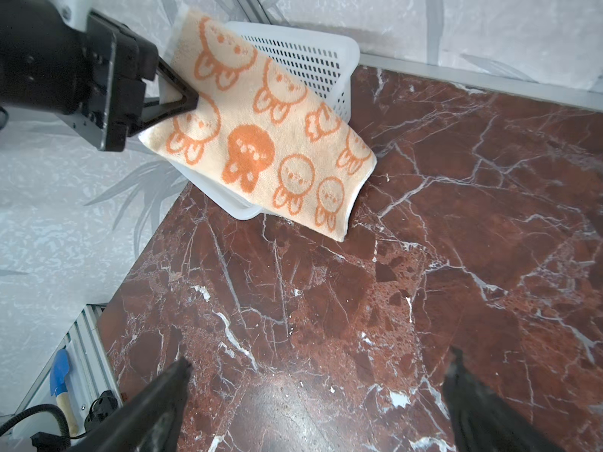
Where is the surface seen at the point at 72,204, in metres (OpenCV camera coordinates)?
(-0.446, -0.039, 0.519)

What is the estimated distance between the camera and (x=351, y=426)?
0.947 feet

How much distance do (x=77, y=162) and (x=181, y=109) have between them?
40.3 cm

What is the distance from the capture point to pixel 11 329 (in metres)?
0.544

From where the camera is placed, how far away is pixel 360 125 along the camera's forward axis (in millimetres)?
410

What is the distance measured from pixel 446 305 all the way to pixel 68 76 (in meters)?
0.363

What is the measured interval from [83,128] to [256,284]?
29.0 centimetres

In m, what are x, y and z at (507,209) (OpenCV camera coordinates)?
(0.236, -0.018, 0.280)

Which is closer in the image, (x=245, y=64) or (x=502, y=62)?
(x=245, y=64)

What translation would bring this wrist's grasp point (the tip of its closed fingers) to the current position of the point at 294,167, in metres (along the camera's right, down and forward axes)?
(-0.011, -0.114, 0.202)

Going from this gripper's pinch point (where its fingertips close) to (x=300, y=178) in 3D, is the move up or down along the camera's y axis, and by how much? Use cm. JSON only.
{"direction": "up", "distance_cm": 10.4}

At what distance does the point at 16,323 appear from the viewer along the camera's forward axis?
1.791 feet

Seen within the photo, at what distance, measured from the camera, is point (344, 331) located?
32.4cm

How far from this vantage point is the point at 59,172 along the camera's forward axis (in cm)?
48.5

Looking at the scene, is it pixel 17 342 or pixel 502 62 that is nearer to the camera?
pixel 502 62

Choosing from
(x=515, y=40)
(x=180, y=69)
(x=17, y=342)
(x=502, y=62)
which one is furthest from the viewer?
(x=17, y=342)

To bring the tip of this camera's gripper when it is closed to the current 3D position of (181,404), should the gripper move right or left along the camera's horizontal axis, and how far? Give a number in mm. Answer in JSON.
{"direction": "left", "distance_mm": 44}

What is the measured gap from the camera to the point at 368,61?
0.446 meters

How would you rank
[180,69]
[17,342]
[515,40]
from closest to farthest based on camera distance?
[180,69]
[515,40]
[17,342]

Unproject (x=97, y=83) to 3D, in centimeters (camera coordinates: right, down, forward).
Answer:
(-12.0, -7.9, 15.7)

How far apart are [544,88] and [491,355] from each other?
31.3cm

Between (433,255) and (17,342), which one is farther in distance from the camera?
(17,342)

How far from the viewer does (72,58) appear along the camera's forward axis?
0.153 meters

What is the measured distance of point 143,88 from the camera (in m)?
0.168

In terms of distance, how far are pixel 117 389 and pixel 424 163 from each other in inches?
25.25

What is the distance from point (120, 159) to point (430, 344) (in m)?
0.626

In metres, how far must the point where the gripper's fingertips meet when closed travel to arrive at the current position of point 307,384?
0.271
